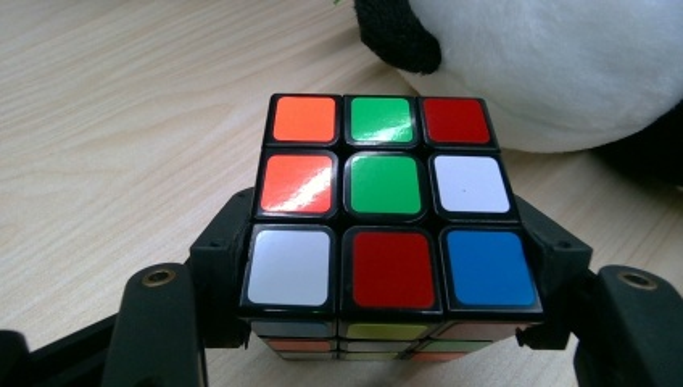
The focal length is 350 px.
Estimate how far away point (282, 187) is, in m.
0.07
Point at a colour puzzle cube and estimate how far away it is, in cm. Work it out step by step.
Location: (387, 274)
Edge pixels: (251, 226), (522, 229)
Size in the image = √((522 − 251)² + (229 − 226)²) = 271 px
Physical size ≈ 5.1 cm
Depth = focal length × physical size ÷ size in the image = 350 × 5.1 ÷ 271 = 6.6 cm
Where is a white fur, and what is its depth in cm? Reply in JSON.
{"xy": [571, 65], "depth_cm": 9.2}
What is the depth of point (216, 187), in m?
0.14
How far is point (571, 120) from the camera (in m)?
0.10
